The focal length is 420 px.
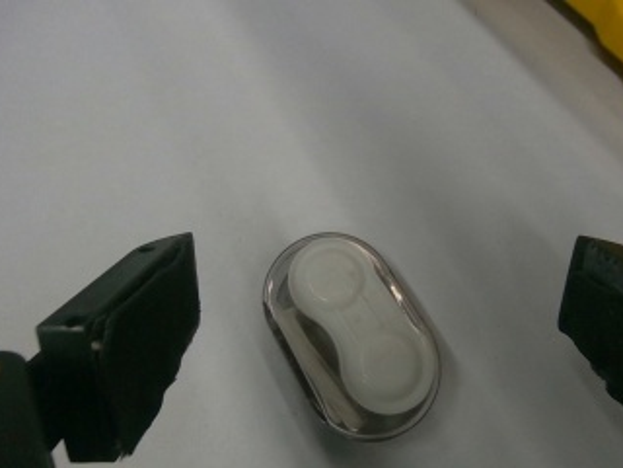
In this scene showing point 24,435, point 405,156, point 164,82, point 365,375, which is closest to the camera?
point 24,435

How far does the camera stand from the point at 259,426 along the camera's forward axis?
13.3 cm

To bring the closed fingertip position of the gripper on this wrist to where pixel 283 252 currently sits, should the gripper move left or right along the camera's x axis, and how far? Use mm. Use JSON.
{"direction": "left", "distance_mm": 25}

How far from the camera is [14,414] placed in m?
0.054

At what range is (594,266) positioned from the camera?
0.253 ft

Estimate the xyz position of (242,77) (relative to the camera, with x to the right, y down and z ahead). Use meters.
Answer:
(-0.030, -0.069, 0.189)

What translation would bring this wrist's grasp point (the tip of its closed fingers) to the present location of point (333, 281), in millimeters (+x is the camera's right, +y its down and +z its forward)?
(-8, 8, 18)

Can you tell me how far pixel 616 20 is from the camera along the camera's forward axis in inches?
6.26

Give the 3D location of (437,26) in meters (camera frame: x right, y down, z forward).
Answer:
(0.058, -0.096, 0.191)

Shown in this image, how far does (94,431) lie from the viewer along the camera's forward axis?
64 mm

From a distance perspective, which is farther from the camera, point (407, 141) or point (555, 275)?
point (407, 141)

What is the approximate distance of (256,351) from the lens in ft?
0.467

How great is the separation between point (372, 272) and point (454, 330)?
36 millimetres

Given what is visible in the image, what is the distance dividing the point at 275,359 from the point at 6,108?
0.539ft

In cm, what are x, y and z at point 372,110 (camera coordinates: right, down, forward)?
(2.6, -5.2, 17.6)

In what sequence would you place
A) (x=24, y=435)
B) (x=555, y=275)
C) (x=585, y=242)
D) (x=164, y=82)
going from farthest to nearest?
(x=164, y=82), (x=555, y=275), (x=585, y=242), (x=24, y=435)

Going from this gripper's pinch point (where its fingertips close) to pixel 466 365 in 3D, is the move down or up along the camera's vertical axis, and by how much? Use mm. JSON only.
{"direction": "down", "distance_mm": 36}

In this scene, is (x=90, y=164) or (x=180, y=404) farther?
(x=90, y=164)

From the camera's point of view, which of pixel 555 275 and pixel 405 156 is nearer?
pixel 555 275

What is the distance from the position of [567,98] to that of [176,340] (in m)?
0.177

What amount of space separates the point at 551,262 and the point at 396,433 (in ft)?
0.264

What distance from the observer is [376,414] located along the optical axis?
11.6 centimetres

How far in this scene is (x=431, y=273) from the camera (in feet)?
0.481

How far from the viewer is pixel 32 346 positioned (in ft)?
0.492

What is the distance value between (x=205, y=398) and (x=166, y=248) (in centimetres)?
7.5

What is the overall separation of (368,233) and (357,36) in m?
0.098

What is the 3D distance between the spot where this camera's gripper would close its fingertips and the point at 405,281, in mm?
40
